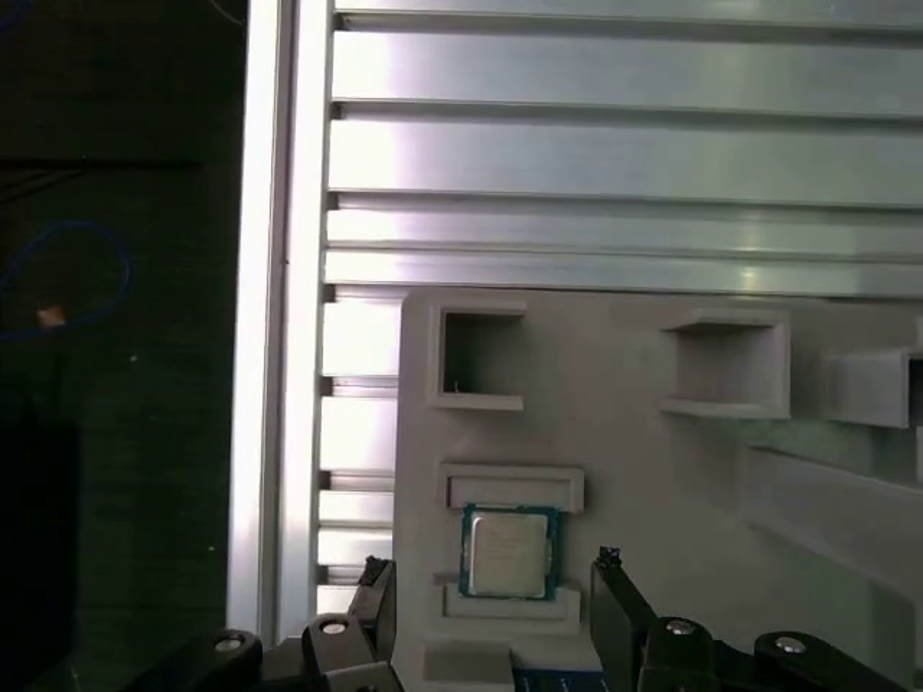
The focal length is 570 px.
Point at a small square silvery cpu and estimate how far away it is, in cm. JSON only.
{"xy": [508, 541], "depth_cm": 22.1}
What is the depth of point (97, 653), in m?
1.063
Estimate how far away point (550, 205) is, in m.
0.247
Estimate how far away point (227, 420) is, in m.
1.085
